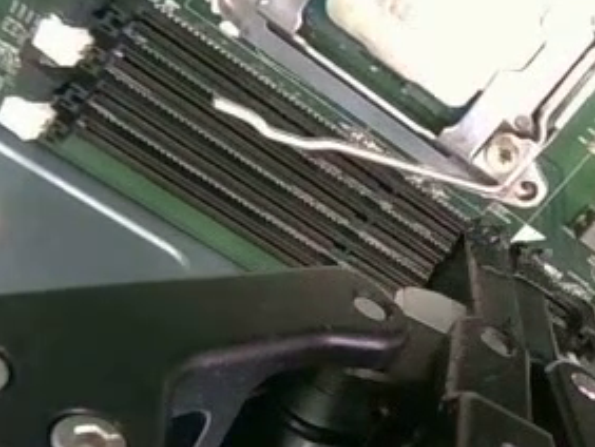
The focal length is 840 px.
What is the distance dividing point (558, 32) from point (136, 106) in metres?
0.10

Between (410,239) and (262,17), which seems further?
(410,239)

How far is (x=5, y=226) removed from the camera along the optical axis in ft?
0.72

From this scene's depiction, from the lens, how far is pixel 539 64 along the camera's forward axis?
186mm

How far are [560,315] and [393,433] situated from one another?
0.399ft

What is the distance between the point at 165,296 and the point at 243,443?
0.02m

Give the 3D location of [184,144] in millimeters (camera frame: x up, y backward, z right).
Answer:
(18, -212, -26)

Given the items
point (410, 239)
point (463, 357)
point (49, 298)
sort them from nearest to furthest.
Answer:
point (49, 298) < point (463, 357) < point (410, 239)

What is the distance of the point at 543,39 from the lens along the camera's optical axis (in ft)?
0.60

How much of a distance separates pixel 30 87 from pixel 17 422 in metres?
0.14

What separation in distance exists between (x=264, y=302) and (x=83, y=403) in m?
0.03

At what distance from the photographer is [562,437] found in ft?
0.35

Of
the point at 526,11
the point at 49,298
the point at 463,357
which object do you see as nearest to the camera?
the point at 49,298

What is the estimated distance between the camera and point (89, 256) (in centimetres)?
21.9

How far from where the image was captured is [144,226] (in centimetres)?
22.1

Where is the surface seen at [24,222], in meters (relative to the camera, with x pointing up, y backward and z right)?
(-0.001, -0.219, -0.066)

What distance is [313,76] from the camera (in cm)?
20.0

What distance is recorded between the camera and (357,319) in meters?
0.11

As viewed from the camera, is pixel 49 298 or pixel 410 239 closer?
pixel 49 298

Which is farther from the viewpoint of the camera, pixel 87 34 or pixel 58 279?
pixel 58 279

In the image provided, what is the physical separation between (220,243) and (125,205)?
0.03m

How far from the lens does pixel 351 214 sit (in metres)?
0.21

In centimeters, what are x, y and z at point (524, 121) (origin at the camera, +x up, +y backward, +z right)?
(2.4, -19.7, 5.4)
